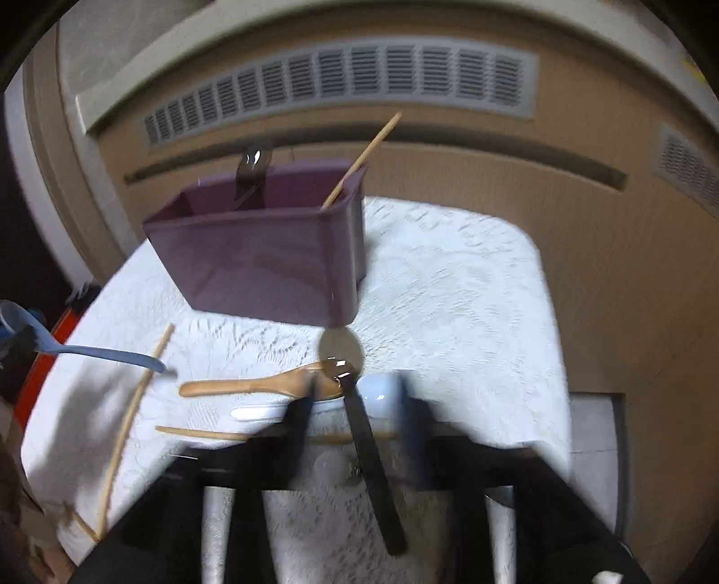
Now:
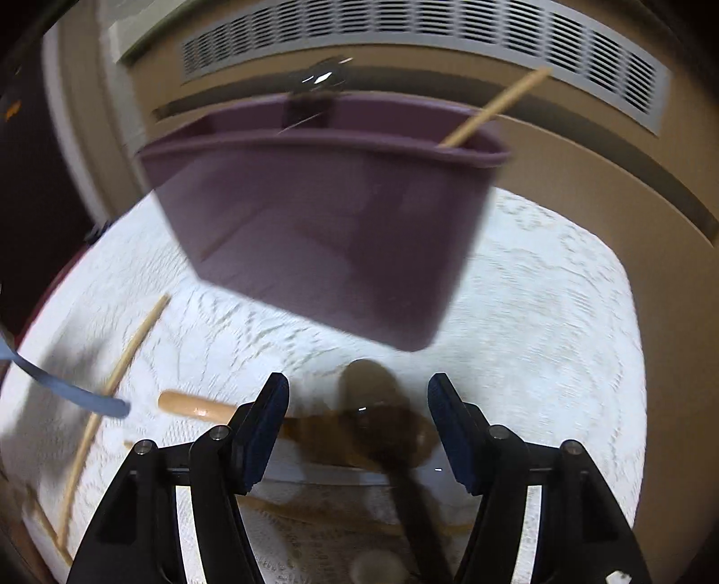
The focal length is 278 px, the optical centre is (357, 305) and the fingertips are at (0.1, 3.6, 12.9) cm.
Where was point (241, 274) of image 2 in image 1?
[223, 301]
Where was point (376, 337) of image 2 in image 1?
[315, 323]
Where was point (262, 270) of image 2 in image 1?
[237, 295]
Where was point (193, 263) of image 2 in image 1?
[188, 300]
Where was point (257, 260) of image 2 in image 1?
[233, 287]
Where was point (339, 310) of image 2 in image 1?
[290, 310]
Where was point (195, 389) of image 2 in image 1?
[205, 378]
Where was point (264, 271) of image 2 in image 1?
[239, 296]
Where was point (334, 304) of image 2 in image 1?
[286, 308]
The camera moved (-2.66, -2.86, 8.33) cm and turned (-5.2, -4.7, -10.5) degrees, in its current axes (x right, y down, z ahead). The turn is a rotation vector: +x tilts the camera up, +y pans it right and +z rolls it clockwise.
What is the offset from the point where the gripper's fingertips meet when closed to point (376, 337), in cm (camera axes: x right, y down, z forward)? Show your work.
In image 1: (315, 323)
Lens distortion: small
Without the rotation = (315, 323) rotated by (5.2, 4.7, 10.5) degrees = (338, 292)
Disparity in y = 292 - 337 = -45 px
Pixels from centre = 292 - 305 = -13 px
Depth = (focal length * move down - pixels from centre * move ahead) / disparity = (278 * (-2.86) - (-13) * 8.33) / (-45) = (-795.08 - (-108.29)) / (-45) = -686.79 / (-45) = 15.3 cm
Right of the camera = (x - centre x) * depth / focal length = (376 - 357) * 15.3 / 278 = 1.0 cm
Down from the camera = (y - centre y) * depth / focal length = (337 - 305) * 15.3 / 278 = 1.8 cm
From the fingertips = (right, down, depth) - fingertips = (1.0, 1.8, 15.3) - (0.1, 3.6, 12.9) = (0.9, -1.8, 2.4) cm
Between the fingers? no
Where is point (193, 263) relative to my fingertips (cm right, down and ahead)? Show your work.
In image 1: (188, 300)
Lens distortion: too large to triangulate
Estimated depth: about 17.1 cm
Right of the camera: about -11.7 cm
Down from the camera: about -2.9 cm
From the fingertips = (right, down, depth) - fingertips = (-11.7, -2.9, 17.1) - (0.1, 3.6, 12.9) = (-11.8, -6.5, 4.2) cm
Between the fingers? no
